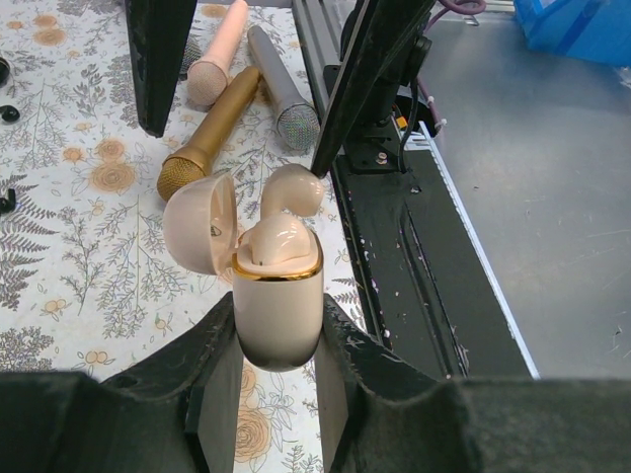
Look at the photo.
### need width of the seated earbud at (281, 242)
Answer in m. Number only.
0.015

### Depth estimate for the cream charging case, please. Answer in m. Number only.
0.096

